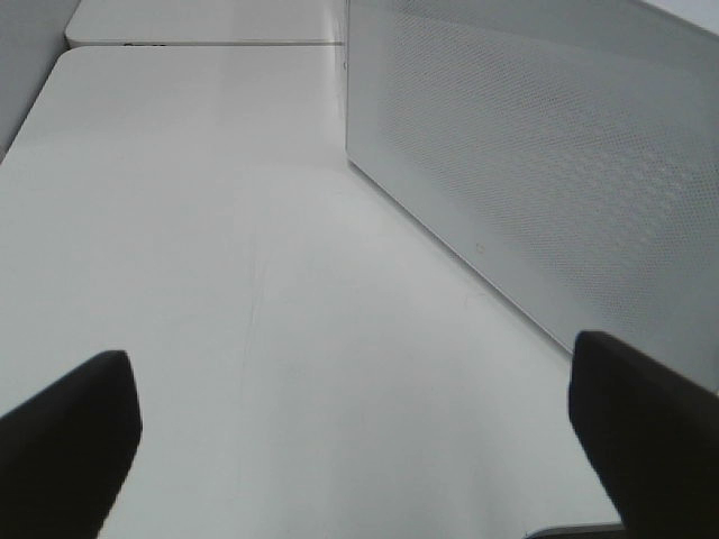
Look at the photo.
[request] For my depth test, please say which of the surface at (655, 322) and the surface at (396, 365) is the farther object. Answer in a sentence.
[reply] The surface at (396, 365) is the more distant one.
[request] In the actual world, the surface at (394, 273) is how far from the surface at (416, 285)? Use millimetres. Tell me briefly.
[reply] About 21 mm.
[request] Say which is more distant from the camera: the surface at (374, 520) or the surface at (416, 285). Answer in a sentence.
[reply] The surface at (416, 285), it's more distant.
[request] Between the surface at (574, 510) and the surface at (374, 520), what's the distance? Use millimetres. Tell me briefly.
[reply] Roughly 122 mm in a straight line.
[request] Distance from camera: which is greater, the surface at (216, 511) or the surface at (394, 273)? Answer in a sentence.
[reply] The surface at (394, 273) is further.
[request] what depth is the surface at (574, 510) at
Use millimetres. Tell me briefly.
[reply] Close to 340 mm.
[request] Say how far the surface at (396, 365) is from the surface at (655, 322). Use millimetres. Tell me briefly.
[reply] About 169 mm, straight-line.
